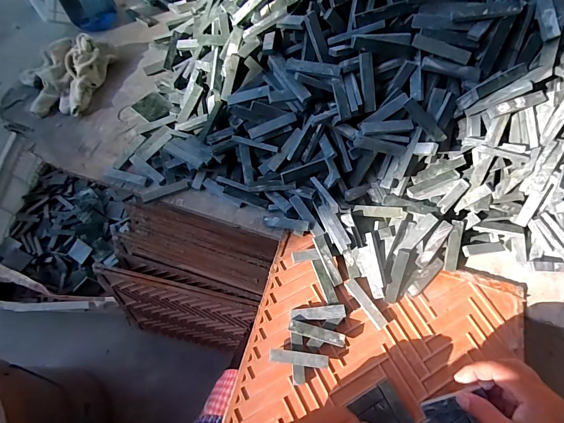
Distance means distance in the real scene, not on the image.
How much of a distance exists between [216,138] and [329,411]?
331 mm

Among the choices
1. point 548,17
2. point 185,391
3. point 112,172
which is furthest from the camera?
point 185,391

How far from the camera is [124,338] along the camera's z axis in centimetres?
70.9

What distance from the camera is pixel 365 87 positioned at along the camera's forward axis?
360mm

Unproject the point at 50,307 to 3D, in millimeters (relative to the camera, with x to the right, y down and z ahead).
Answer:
(-438, 181, 600)

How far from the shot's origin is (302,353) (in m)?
0.346

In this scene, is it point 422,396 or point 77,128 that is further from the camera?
point 77,128

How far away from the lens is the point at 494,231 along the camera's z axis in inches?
15.86

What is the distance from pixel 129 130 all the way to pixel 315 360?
38.8cm

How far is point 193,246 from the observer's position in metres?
0.576

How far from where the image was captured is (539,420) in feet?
0.858

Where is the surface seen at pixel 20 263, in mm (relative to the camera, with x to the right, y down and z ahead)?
(-534, 106, 648)

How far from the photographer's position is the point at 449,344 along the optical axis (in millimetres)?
366

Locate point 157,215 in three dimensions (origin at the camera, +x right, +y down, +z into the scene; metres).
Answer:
(-0.229, 0.007, 0.588)

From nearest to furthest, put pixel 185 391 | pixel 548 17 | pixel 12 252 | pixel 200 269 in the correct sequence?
pixel 548 17 → pixel 200 269 → pixel 12 252 → pixel 185 391

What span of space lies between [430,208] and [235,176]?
25.0cm

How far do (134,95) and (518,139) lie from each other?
510 mm

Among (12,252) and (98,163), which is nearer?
(98,163)

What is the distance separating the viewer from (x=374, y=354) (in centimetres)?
36.0

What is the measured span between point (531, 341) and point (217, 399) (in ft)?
2.687

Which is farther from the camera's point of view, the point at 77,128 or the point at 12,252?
the point at 12,252

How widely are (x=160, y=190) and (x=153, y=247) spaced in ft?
0.592

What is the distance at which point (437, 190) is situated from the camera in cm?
39.3
